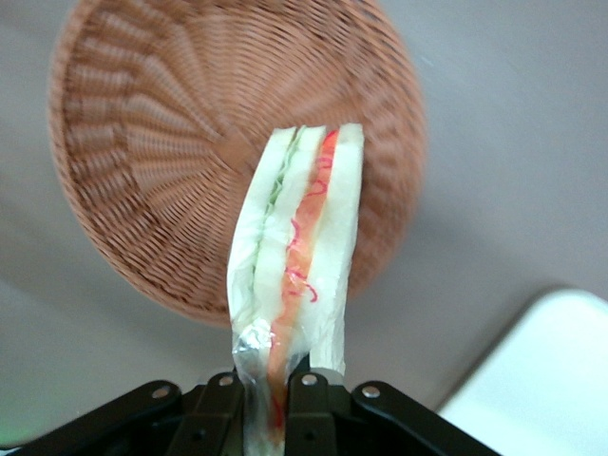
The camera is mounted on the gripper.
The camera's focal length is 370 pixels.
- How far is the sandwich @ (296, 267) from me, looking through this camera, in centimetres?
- About 13.6 cm from the camera.
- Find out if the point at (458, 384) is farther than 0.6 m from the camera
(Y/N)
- N.
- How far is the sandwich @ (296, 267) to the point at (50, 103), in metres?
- About 0.277 m, straight-line.
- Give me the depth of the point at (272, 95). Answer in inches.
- Close to 11.8 in.
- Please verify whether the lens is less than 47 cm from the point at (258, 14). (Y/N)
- Y.
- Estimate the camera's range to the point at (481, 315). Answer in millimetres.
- The depth is 336 mm.
